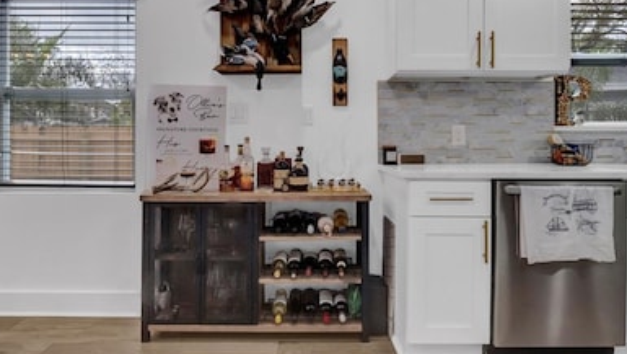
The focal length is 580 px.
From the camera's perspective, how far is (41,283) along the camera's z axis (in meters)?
3.31

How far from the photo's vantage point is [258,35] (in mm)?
3109

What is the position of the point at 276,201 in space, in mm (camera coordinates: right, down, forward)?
(-190, 122, 2928)

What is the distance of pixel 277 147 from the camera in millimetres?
3245

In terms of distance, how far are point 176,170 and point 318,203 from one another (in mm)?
794

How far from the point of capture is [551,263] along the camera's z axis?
2.53m

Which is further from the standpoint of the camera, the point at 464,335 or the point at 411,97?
the point at 411,97

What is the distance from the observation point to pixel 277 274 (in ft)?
9.54

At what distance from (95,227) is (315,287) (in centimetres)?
130

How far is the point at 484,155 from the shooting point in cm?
319

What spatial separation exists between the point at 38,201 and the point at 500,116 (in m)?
2.65

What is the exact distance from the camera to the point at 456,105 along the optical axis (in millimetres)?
3168

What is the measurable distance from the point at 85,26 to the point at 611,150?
305 cm

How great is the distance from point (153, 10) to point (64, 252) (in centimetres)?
146

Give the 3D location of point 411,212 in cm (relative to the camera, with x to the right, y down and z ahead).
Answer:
(44, 16, 258)

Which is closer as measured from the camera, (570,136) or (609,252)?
(609,252)

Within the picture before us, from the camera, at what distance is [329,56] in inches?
126

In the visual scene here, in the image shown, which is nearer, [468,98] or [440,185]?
[440,185]

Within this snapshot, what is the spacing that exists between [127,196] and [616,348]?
2599 mm

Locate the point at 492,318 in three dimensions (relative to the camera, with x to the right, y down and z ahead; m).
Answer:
(0.79, 0.62, 2.58)

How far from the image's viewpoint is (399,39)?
9.19 feet
